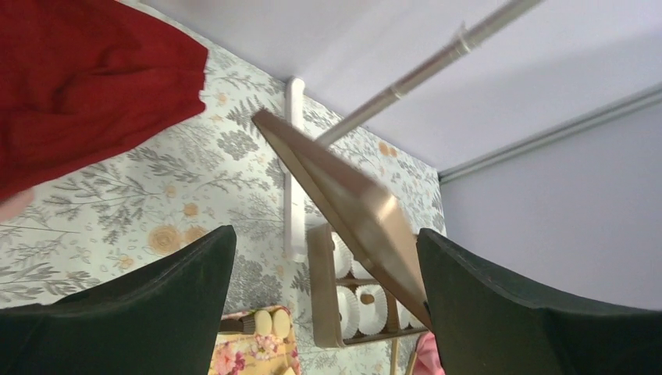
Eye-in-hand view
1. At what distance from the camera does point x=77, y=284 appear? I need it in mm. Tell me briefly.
Point x=77, y=284 is at a depth of 355 mm.
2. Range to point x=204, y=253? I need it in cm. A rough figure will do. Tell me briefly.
From the lens, point x=204, y=253 is about 11 cm away.
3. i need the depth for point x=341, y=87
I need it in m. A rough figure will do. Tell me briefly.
The distance from the camera to point x=341, y=87 is 0.71 m.
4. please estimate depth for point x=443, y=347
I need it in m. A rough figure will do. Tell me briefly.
Point x=443, y=347 appears at a camera distance of 0.11 m.
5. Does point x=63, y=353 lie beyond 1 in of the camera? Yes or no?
Yes.
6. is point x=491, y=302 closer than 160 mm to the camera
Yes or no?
Yes.
